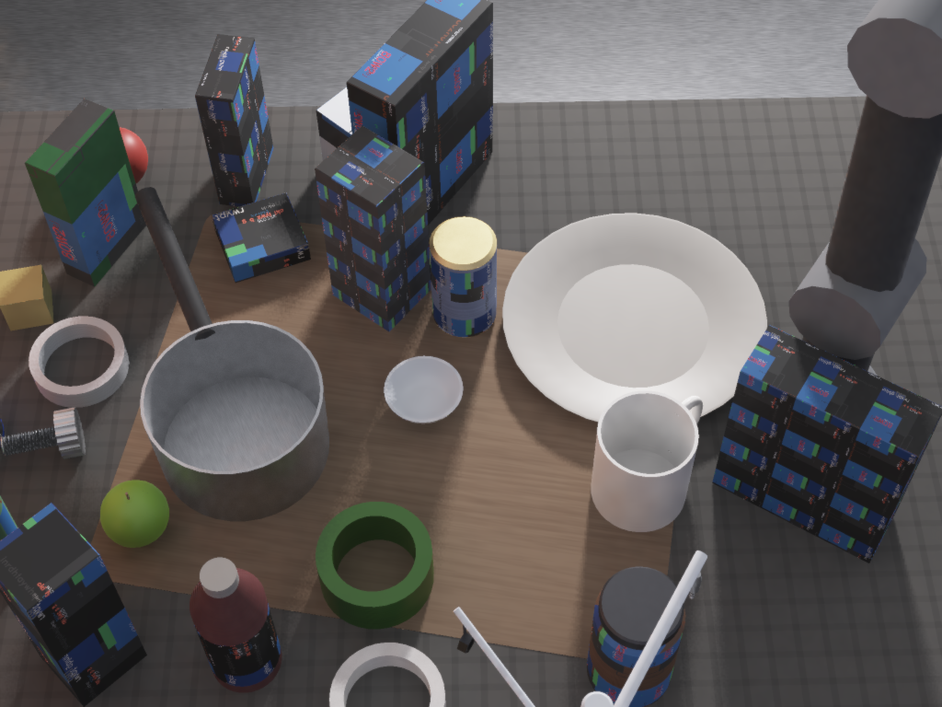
**Find the distance between the box near (235, 120) and the camera. Give it in feet.**
5.0 ft.

**Please tell me the depth of the pot near (231, 403) as seen from the camera. Give it in feet.**
4.9 ft.

**what depth is the spot at (900, 80) at
Give it in feet.**
3.5 ft.

**The spot at (501, 15) vs the spot at (169, 457): is the first one farther from the camera?**
Yes.

